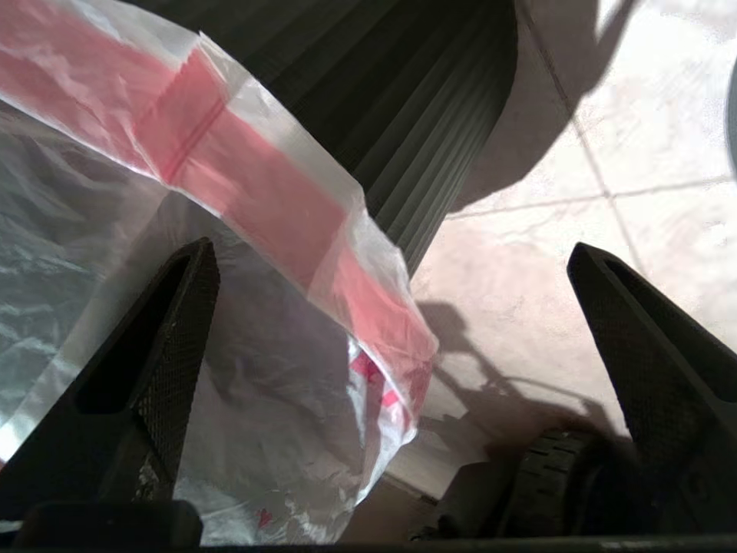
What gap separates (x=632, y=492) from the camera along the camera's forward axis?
1.734 feet

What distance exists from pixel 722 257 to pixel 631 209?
6.1cm

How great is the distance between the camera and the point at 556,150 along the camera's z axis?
1.053ft

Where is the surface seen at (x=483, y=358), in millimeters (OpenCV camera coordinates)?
(129, 93, 564)

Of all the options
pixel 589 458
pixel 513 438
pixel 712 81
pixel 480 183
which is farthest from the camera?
pixel 513 438

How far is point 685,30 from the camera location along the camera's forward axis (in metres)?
0.240

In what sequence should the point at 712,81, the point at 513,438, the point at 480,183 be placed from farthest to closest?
1. the point at 513,438
2. the point at 480,183
3. the point at 712,81

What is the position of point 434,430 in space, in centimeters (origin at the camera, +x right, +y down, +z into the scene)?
(11.2, 26.7, 85.8)

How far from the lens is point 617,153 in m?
0.300

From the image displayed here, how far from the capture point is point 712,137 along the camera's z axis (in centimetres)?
26.4

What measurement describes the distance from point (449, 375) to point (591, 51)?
461 mm

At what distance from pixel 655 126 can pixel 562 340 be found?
23.2 centimetres

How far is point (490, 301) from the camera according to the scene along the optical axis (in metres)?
0.473

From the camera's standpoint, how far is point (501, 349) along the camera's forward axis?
0.529 meters

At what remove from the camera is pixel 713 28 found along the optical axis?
23.3 centimetres

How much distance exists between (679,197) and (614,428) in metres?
0.322

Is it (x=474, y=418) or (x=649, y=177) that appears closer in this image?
(x=649, y=177)

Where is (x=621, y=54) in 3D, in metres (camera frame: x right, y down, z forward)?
(0.133, -0.117, 0.262)

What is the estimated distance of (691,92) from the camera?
25.6cm

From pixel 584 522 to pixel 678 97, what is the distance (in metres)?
0.408

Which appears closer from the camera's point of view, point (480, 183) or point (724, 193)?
point (724, 193)

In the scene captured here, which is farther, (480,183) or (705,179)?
(480,183)

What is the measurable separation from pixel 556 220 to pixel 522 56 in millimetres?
122
